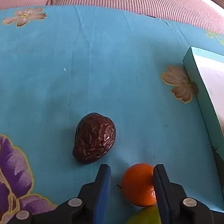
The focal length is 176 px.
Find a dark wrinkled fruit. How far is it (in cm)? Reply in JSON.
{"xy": [94, 142], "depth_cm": 13.7}
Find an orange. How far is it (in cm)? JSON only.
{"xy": [138, 184], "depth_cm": 12.0}
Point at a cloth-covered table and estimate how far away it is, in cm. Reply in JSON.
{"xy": [40, 70], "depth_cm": 19.0}
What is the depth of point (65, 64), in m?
0.204
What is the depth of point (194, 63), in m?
0.223
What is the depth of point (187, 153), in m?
0.180
